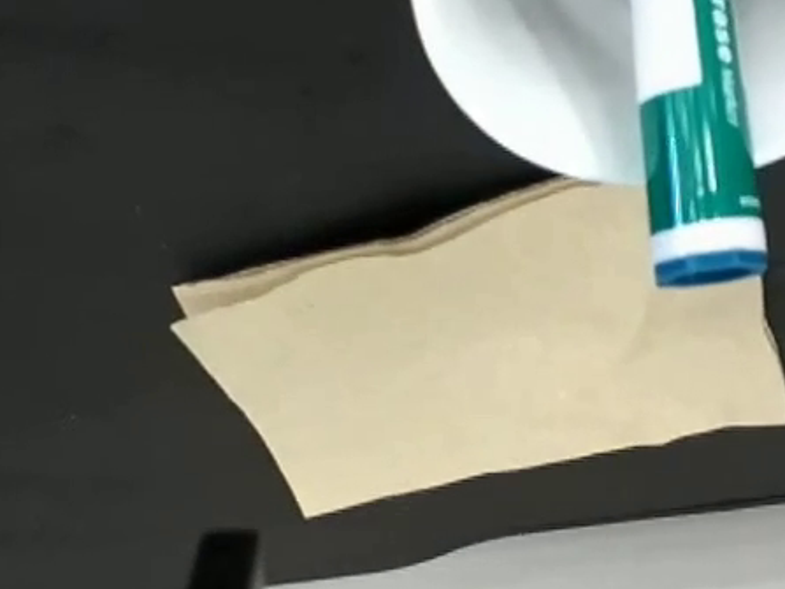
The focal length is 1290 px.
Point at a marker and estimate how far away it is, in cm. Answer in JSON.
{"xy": [708, 225], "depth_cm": 20.6}
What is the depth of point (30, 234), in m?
0.35
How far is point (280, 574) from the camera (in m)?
0.47
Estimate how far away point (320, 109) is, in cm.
32.7
